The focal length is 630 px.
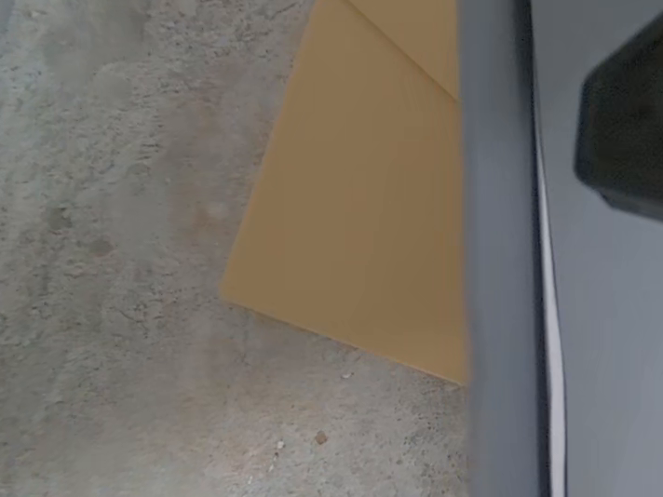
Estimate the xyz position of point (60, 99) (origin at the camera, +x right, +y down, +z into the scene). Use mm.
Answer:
(-69, -37, 201)

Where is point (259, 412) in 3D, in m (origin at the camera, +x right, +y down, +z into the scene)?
(-0.019, 0.045, 0.187)

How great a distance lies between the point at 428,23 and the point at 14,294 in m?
0.134

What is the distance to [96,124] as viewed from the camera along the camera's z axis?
199 millimetres

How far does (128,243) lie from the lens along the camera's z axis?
19.6 centimetres

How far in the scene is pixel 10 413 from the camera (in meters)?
0.198

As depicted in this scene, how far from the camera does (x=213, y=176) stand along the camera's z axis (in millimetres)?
193

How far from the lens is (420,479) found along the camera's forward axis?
0.587ft

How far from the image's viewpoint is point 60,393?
0.196m

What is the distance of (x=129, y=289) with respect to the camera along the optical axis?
195mm

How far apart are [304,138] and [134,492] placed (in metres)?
0.105

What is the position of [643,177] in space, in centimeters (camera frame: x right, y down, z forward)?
(4.3, -0.9, 7.9)

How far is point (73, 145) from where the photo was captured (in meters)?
0.200

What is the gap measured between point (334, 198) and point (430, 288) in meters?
0.037

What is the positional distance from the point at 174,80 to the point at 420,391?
107mm

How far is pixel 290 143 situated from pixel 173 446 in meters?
0.087

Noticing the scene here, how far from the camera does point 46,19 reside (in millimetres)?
203

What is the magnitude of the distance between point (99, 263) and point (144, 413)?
41mm
